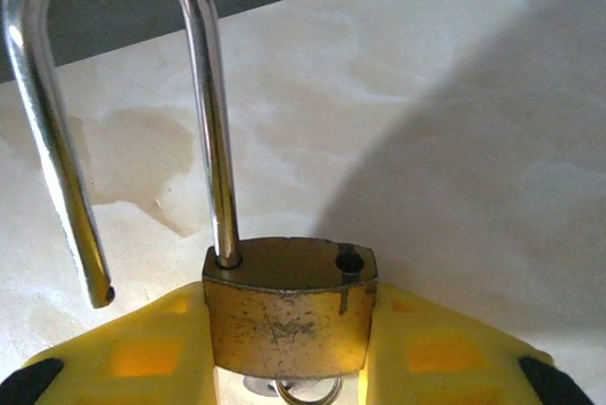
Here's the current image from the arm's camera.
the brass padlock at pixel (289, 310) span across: 0.03 meters
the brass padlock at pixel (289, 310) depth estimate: 0.08 meters
